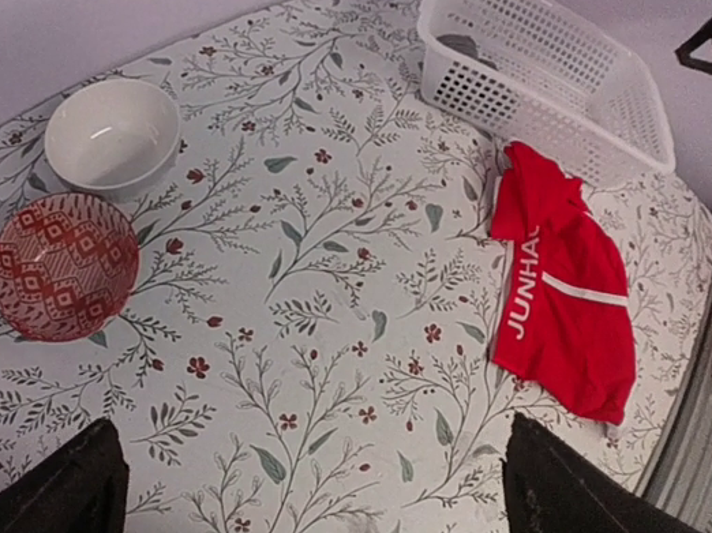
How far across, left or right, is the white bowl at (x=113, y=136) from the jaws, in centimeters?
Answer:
Left 18.4 cm
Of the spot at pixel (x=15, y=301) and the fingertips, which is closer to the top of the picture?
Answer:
The spot at pixel (x=15, y=301)
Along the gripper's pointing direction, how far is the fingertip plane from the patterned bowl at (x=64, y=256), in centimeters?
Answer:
About 23.1 cm
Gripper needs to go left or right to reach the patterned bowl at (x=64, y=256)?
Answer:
Left
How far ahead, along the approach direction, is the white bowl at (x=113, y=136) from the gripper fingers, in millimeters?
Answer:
About 322 mm
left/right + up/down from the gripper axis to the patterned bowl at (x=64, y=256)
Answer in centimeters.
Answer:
Left 20.4 cm, then down 9.0 cm
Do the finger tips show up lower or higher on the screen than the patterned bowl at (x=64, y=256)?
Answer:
Lower
